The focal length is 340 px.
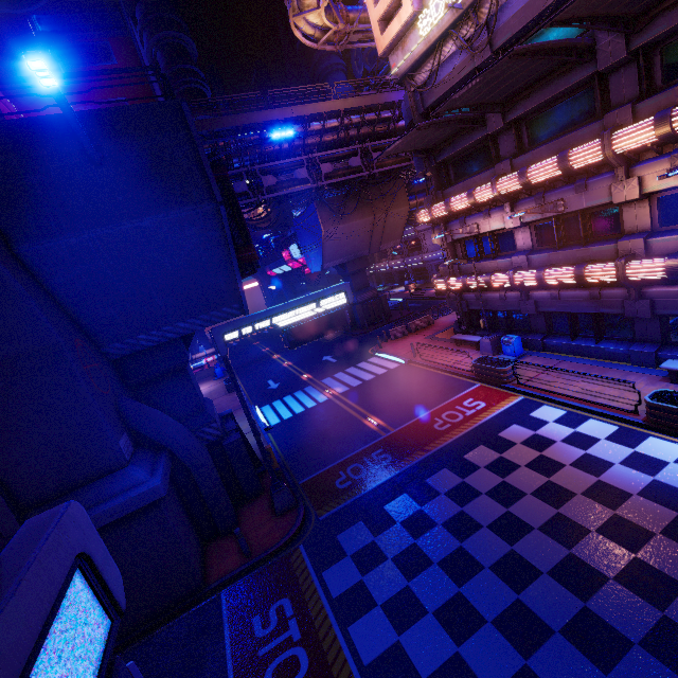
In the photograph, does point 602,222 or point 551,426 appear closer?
point 551,426

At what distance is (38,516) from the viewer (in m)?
2.20

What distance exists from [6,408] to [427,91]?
23330 mm

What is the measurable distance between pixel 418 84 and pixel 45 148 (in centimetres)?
1841

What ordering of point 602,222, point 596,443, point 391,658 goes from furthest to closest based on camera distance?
point 602,222 > point 596,443 > point 391,658

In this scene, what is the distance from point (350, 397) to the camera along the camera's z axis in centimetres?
2122

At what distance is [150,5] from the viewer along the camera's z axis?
49781 millimetres

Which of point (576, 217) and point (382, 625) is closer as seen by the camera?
point (382, 625)

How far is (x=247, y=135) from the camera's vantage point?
10.8 m

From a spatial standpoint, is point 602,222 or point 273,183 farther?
point 273,183

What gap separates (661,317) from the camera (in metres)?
13.8

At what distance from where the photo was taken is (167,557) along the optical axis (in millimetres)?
9898

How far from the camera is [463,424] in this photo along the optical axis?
48.6ft

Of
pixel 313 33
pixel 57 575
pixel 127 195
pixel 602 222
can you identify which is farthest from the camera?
pixel 313 33

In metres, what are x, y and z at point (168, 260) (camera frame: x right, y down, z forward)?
(-5.09, -2.36, 10.15)

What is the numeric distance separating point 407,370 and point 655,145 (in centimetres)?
1540

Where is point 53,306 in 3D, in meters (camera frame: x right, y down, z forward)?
(-7.59, -0.86, 9.02)

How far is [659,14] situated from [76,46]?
78.5 metres

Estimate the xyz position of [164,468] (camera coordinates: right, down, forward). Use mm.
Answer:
(-5265, 3921, 10242)

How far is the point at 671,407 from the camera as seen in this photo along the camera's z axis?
10.6 metres

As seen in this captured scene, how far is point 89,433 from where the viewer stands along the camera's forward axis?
9.20 metres

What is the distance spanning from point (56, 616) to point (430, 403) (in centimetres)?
1695

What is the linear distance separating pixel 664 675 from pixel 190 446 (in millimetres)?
12440
